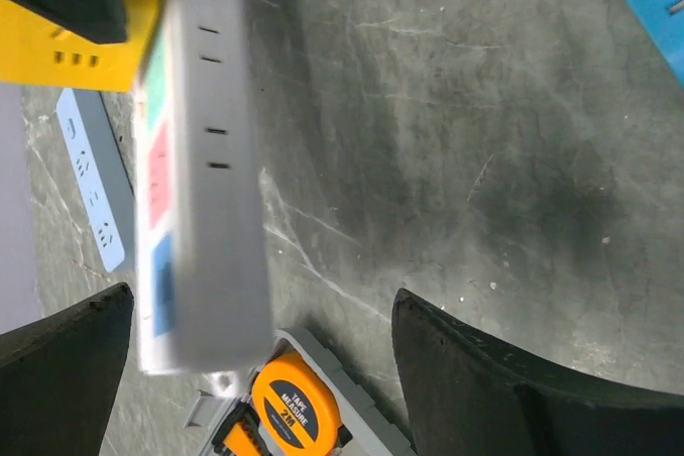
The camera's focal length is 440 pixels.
Flicking between left and right images of a stereo camera here, which would appear to jump more: the tape measure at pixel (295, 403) or the socket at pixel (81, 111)?
Answer: the tape measure
If a ripple spread out evenly in all directions from the camera, which object would it pass first, the socket or the tape measure?
Answer: the tape measure
To stop the tape measure from being pushed sideways into the socket, which side of the tape measure should a stopper go on, right or left, as the camera sees it?
Answer: left
If this photo were printed on thin paper and viewed through the back against a light, would the socket appear to the left or right of the tape measure?
Answer: right
